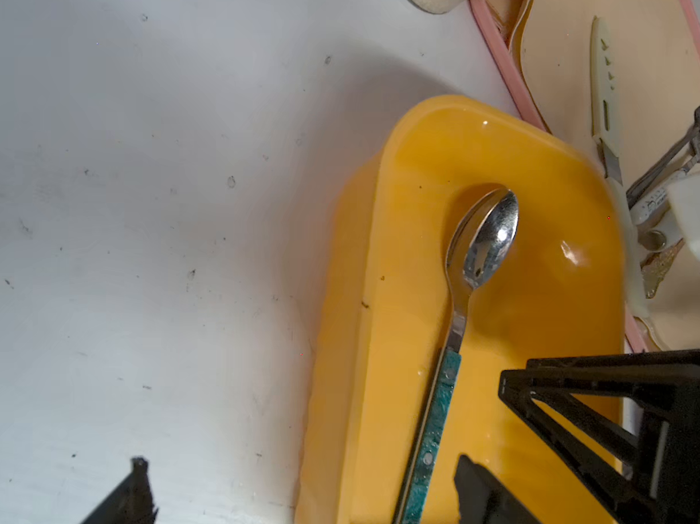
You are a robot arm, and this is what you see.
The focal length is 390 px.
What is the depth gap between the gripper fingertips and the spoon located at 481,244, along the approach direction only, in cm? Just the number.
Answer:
14.7
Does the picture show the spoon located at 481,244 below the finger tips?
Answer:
no
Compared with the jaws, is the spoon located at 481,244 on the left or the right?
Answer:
right
